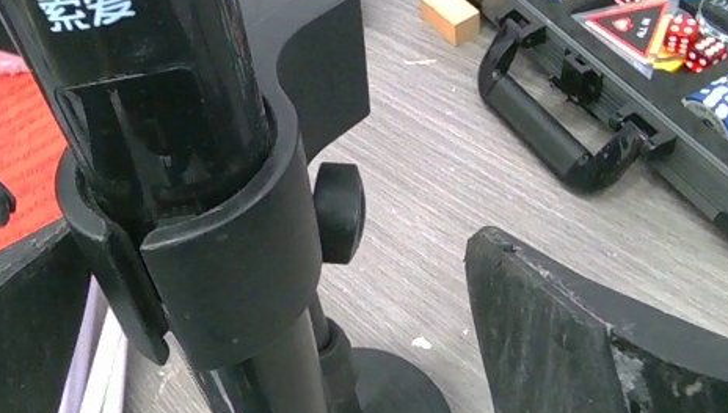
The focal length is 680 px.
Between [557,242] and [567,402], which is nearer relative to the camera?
[567,402]

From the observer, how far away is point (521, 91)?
19.24 inches

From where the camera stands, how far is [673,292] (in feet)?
1.381

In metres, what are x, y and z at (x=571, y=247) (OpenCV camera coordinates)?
(0.129, 0.025, 0.445)

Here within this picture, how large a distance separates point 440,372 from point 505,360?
0.953 ft

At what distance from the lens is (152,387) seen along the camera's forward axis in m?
0.424

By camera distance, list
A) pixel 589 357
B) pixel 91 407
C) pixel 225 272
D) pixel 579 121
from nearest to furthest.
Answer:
1. pixel 589 357
2. pixel 225 272
3. pixel 91 407
4. pixel 579 121

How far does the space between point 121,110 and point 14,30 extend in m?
0.019

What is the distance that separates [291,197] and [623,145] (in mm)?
349

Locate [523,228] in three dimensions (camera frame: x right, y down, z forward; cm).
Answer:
(10.2, 1.3, 45.7)

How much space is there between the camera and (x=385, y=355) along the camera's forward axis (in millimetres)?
404

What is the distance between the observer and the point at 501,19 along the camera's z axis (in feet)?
1.628

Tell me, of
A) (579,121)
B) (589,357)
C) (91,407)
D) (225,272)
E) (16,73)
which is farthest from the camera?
(16,73)

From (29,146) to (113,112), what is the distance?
52.5 cm

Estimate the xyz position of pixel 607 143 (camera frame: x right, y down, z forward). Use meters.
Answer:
(0.149, -0.040, 0.436)

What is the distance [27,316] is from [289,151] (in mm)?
53

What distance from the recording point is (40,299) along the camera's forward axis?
0.116m

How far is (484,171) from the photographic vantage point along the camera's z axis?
48.6 cm

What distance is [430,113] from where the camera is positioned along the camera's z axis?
1.714 feet

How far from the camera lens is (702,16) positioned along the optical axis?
457 millimetres

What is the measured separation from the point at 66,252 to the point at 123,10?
6.2cm

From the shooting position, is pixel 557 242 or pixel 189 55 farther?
pixel 557 242

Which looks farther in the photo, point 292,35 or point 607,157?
point 607,157
